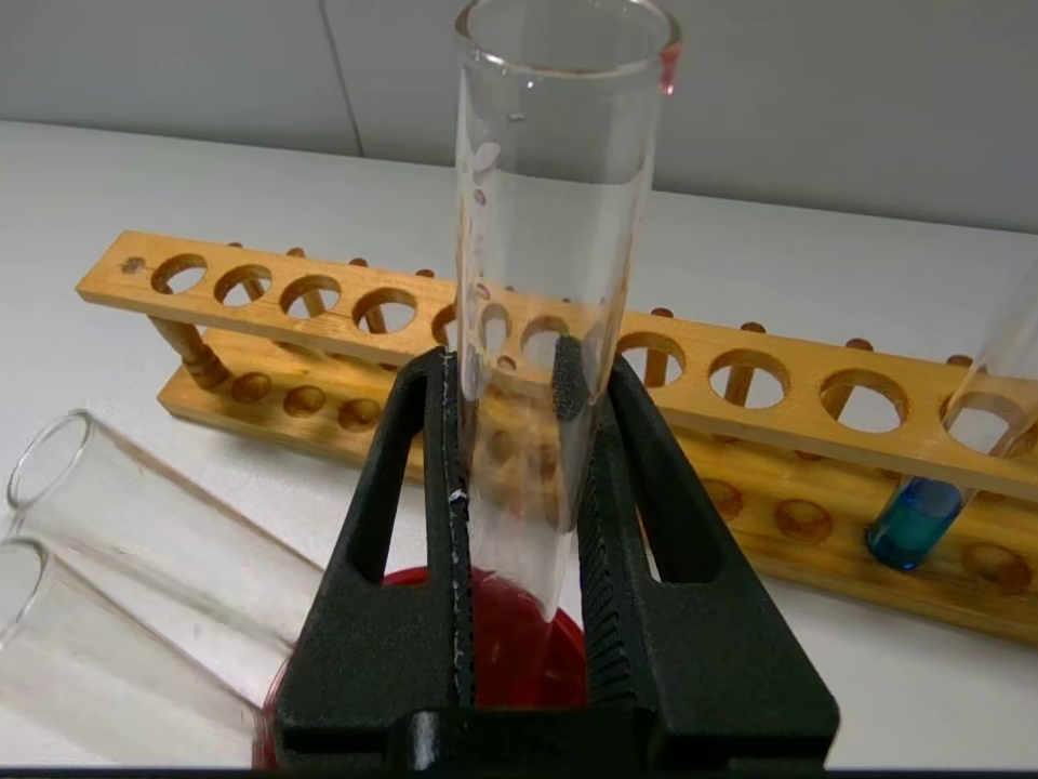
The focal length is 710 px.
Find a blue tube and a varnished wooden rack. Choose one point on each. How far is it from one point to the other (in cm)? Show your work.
Blue tube: at (917, 517), depth: about 21.3 cm
Varnished wooden rack: at (1027, 577), depth: about 22.9 cm
Gap in the image plane: about 5.2 cm
Depth gap = 22.9 - 21.3 = 1.6 cm
Distance = sqrt(gap in the image plane^2 + depth gap^2) = sqrt(5.2^2 + 1.6^2) = 5.4 cm
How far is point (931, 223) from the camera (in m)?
0.353
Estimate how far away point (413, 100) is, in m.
0.426
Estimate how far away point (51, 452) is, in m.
0.335
